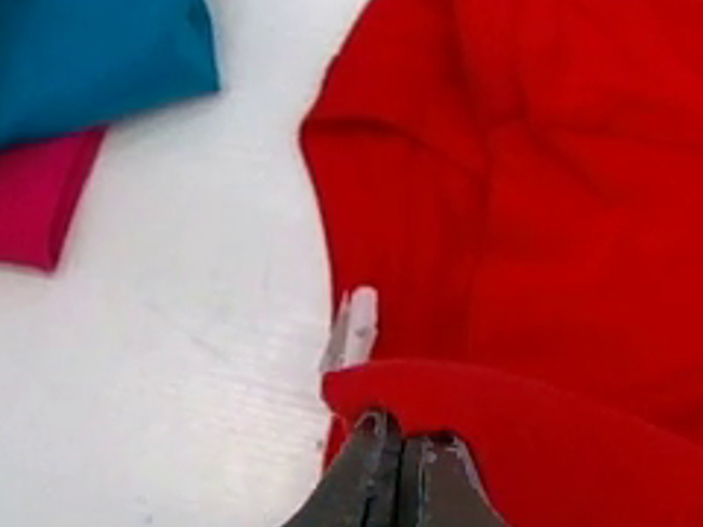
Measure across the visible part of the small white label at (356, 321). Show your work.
Actual size ≈ 2.3 cm
Endpoints: (343, 370), (366, 288)
Apparent size = √((366 - 343)² + (370 - 288)²) = 85 px
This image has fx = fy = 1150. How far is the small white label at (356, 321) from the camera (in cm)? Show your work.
Depth = focal length × actual size / apparent size = 1150 × 2.3 / 85 = 31.1 cm
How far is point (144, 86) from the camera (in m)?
0.363
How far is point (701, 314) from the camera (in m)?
0.337
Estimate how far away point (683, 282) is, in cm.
34.0
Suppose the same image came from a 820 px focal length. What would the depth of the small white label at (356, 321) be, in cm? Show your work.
Depth = focal length × actual size / apparent size = 820 × 2.3 / 85 = 22.2 cm
